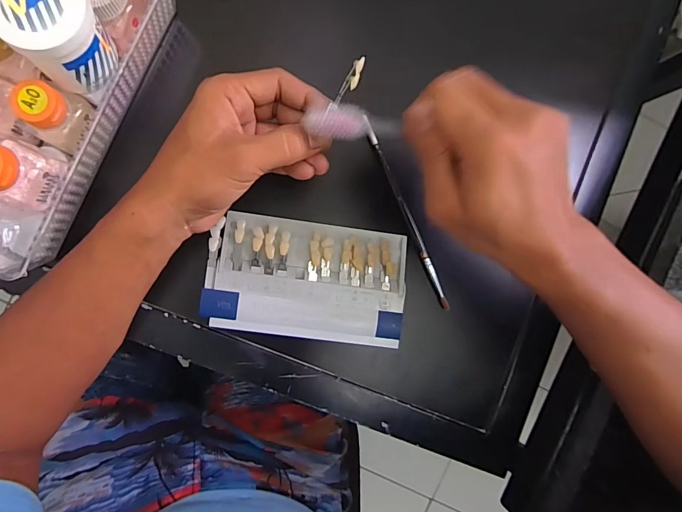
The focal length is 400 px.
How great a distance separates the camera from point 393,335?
1.180ft

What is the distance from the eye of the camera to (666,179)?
37.9 cm

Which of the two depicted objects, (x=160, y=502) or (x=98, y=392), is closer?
(x=160, y=502)

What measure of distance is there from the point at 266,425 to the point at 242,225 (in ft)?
0.867

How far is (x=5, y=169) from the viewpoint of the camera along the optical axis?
228 mm

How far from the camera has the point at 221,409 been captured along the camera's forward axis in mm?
478

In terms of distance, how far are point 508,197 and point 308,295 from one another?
0.175 metres

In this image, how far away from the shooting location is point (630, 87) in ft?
1.375

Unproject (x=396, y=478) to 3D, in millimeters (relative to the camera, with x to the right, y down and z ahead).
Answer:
(141, 588, 1084)

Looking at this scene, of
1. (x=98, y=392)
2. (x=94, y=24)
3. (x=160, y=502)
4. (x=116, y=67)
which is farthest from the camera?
(x=98, y=392)

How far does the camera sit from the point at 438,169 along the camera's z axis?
0.262m

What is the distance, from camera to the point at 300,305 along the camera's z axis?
0.344 metres

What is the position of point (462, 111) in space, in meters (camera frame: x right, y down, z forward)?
(0.069, -0.085, 0.243)

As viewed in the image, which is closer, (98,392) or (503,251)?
(503,251)

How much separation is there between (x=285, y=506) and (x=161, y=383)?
8.79 inches

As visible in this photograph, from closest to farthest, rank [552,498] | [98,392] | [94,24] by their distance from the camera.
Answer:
[94,24], [552,498], [98,392]

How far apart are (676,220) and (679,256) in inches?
1.35

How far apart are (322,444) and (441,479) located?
0.715 meters

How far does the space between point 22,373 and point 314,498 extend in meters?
0.350

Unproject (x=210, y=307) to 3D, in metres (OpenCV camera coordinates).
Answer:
(-0.112, 0.043, 0.330)

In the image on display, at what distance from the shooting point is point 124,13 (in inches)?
11.36

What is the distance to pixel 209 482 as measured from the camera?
411 mm

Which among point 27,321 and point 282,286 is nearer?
point 27,321
